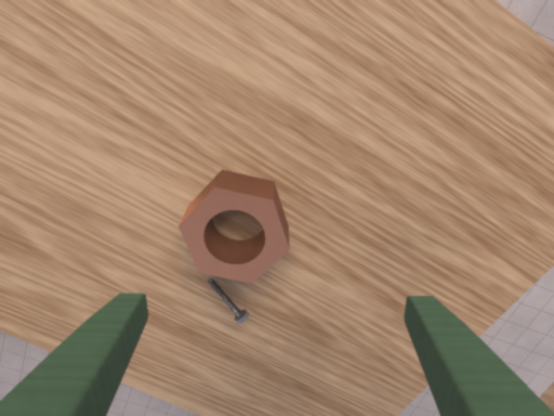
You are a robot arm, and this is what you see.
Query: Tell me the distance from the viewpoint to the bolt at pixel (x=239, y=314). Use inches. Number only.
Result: 7.9
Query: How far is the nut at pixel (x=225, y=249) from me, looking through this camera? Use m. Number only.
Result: 0.179
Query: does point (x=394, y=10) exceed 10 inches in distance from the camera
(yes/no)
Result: no
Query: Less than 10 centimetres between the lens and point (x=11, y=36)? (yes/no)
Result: no
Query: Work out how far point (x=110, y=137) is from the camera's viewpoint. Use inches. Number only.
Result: 6.7
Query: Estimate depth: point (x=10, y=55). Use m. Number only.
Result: 0.158
